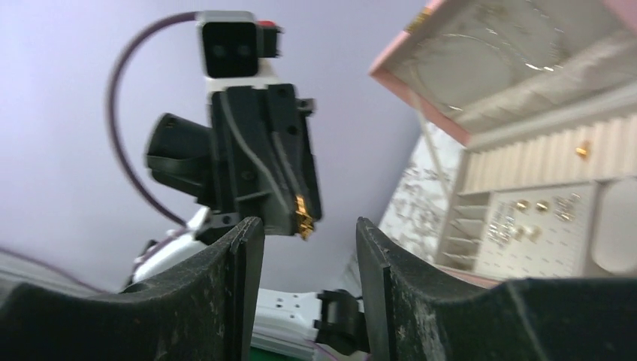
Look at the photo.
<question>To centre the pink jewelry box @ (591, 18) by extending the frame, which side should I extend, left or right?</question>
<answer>Right.</answer>
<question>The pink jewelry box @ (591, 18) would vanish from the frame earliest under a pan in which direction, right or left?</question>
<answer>Left.</answer>
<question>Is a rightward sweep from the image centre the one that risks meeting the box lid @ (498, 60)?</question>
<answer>Yes.</answer>
